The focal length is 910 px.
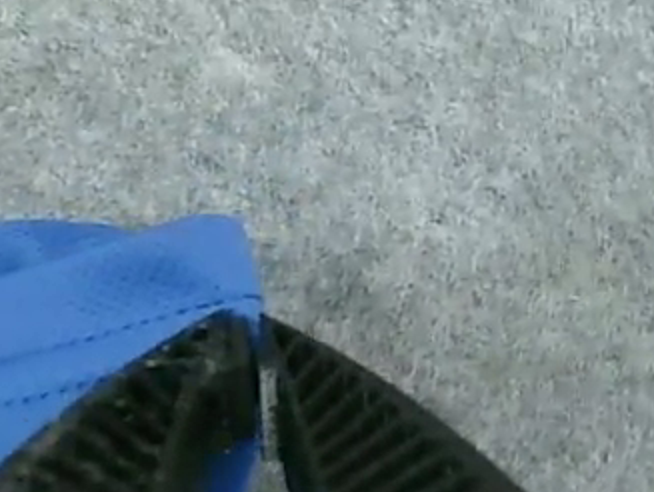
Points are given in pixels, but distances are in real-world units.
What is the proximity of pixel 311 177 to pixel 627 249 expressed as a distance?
8.6 centimetres

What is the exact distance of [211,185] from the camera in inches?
8.23

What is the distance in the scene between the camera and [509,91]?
0.773 feet

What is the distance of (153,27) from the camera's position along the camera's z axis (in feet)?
0.70

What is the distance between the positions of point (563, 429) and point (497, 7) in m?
0.11

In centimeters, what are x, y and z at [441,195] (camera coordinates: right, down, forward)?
(2.8, -1.3, 22.5)

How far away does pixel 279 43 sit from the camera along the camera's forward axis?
0.22 m

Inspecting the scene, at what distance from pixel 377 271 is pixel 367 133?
0.03m

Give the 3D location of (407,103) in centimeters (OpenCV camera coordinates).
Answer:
(2.0, -3.6, 22.7)

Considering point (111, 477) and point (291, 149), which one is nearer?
point (111, 477)

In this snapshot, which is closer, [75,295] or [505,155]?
[75,295]

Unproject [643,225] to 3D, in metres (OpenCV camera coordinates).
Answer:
(0.083, -0.006, 0.239)

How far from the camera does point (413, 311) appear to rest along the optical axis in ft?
0.71

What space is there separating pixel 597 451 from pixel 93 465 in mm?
154

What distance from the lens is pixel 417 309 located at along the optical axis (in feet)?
0.71

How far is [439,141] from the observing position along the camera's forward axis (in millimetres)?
228

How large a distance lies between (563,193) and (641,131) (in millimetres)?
31

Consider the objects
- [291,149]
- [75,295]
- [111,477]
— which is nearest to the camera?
[111,477]

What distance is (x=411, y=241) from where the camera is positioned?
0.722 feet

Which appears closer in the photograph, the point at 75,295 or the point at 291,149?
the point at 75,295

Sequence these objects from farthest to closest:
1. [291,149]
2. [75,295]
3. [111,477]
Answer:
1. [291,149]
2. [75,295]
3. [111,477]

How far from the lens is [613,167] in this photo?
0.788ft
